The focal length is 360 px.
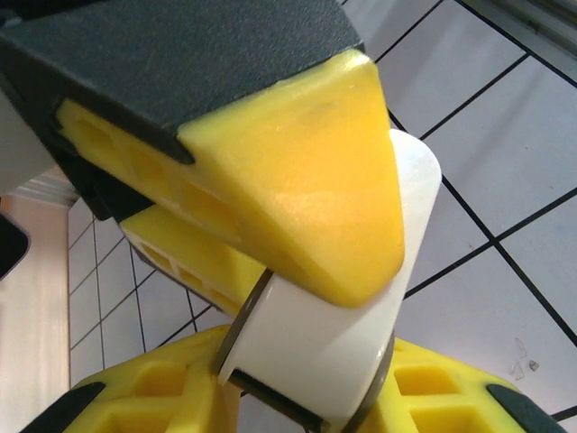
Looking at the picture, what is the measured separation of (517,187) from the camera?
23.8 centimetres

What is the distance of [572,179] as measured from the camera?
0.725 feet

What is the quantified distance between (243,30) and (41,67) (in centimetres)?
3.1

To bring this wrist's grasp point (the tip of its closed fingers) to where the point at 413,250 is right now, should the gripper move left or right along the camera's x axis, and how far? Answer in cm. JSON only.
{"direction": "right", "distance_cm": 2.3}

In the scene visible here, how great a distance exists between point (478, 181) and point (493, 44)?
112 mm

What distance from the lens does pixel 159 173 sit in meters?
0.06

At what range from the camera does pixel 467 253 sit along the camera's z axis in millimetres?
248

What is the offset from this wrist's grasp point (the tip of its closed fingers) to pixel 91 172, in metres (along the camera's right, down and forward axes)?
(-0.058, -0.047, 0.009)

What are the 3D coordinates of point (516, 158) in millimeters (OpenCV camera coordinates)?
(158, -41, 244)

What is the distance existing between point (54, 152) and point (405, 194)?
8.8cm

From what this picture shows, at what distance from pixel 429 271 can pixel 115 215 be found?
0.23 metres

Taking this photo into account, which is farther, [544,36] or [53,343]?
[53,343]

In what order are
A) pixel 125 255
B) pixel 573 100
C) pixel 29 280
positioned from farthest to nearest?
pixel 29 280 → pixel 125 255 → pixel 573 100

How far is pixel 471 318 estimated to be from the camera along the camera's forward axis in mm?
237

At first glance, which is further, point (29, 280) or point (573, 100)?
point (29, 280)

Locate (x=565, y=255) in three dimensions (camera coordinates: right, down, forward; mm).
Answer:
(169, 23, 214)

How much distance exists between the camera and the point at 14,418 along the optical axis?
482 millimetres

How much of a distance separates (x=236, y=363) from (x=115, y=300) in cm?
53.4

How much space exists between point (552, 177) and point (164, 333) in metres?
0.42

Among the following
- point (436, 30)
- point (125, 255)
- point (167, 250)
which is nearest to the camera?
point (167, 250)

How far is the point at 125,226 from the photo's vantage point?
0.10 meters

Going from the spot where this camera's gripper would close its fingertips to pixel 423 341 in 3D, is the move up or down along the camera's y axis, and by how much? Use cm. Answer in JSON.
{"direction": "down", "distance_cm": 5.3}

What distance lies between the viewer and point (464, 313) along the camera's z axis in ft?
0.79

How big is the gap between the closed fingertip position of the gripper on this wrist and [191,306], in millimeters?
350

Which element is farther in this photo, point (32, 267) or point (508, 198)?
point (32, 267)

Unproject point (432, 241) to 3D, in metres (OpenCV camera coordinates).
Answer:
(0.109, 0.017, 0.265)

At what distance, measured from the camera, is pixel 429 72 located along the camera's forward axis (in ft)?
0.99
